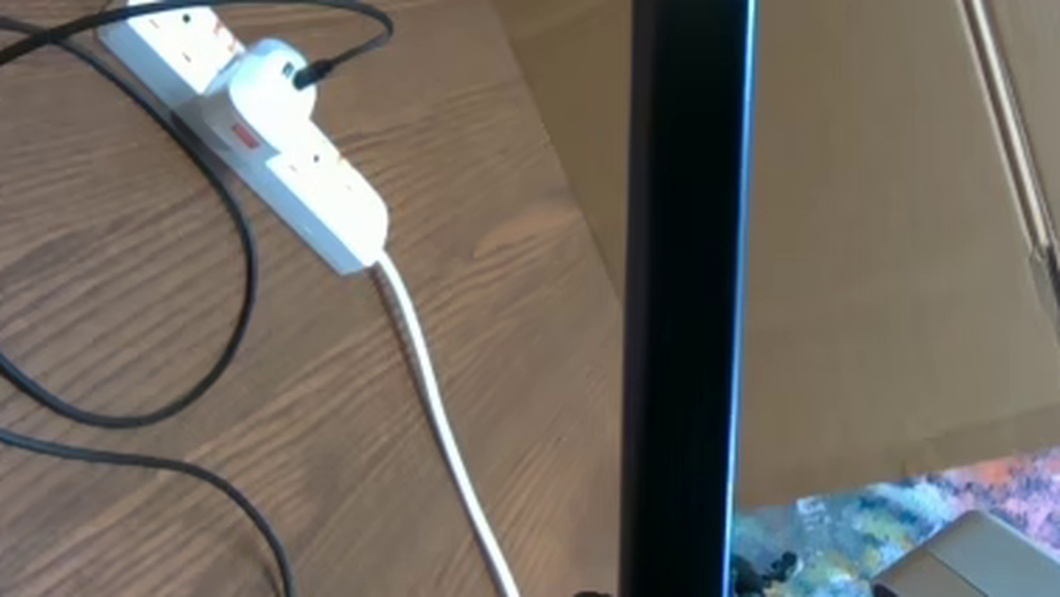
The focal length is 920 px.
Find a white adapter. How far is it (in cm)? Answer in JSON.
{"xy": [222, 85], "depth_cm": 49.1}
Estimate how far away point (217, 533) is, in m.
0.460
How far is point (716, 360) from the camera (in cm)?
6.8
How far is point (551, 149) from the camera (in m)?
0.970
